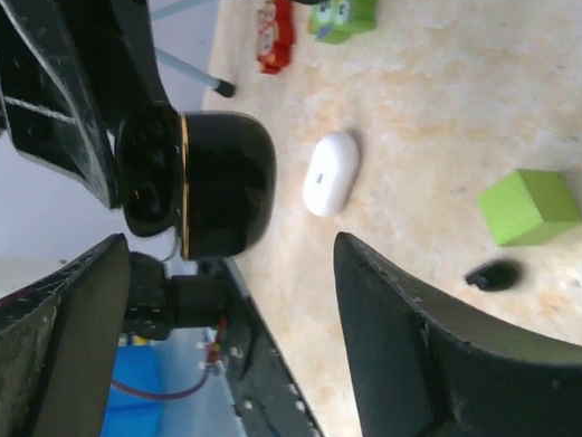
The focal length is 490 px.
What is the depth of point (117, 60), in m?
0.181
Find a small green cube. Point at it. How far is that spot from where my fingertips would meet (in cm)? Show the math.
Where the fingertips would meet: at (231, 242), depth ≈ 14.9 cm
Small green cube: at (528, 206), depth ≈ 19.4 cm
Ahead = object depth - fingertip depth = 19.4 - 14.9 = 4.5 cm
Right of the fingertips ≈ 11.9 cm
Down from the fingertips ≈ -0.8 cm
Total distance = √(ahead² + right² + down²) = √(4.5² + 11.9² + (-0.8)²) = 12.7 cm
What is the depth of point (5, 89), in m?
0.193
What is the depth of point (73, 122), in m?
0.173
